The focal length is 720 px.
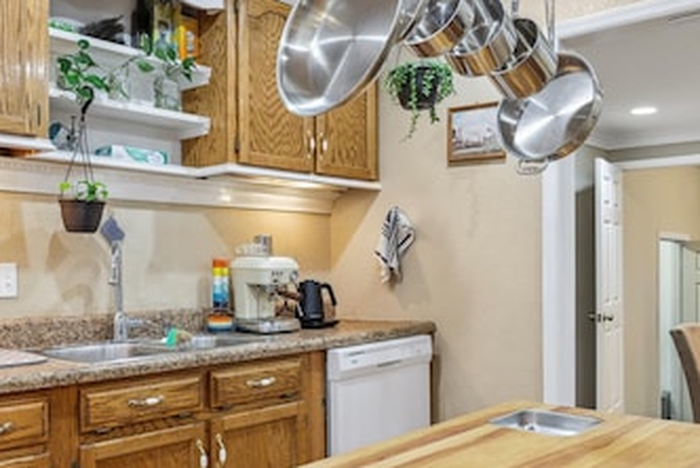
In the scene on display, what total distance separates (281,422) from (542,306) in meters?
1.21

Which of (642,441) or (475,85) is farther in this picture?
(475,85)

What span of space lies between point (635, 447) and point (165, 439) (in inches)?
54.8

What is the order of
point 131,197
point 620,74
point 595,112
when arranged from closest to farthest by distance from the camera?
point 595,112 → point 131,197 → point 620,74

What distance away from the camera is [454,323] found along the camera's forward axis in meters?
3.28

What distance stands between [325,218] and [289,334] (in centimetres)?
98

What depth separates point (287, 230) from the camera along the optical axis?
3540 millimetres

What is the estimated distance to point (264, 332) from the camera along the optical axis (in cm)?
290

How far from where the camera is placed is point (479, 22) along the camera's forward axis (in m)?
1.62

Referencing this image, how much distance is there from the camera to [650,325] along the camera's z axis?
5.93 metres

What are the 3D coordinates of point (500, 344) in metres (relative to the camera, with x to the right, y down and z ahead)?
(0.66, 0.49, 3.14)

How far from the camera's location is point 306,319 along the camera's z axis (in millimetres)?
3095

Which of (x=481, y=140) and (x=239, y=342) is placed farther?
(x=481, y=140)

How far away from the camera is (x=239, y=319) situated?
2.96 metres

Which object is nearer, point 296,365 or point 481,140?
point 296,365

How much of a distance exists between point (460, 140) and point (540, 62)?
1.50 m

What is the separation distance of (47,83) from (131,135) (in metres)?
0.59

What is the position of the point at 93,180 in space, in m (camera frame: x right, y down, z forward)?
(-0.98, -0.20, 2.72)

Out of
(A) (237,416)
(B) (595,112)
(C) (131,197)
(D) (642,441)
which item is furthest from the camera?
(C) (131,197)

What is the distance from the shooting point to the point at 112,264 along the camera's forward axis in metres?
2.79

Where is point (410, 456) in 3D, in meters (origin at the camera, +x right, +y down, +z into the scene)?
(0.12, 0.45, 1.41)

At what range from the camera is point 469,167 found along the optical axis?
3.27 meters

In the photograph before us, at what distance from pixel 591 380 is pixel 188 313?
3.16 m
